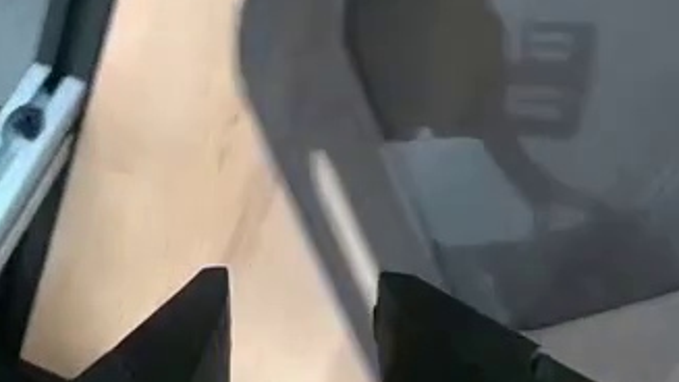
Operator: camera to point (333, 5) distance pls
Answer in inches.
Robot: 7.2in
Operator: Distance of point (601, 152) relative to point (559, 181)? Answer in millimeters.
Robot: 13mm
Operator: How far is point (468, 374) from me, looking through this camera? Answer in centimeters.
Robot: 7.5cm
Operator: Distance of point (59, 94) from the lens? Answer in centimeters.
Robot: 19.4cm
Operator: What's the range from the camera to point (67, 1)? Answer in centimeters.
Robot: 18.5cm
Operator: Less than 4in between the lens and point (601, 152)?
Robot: no
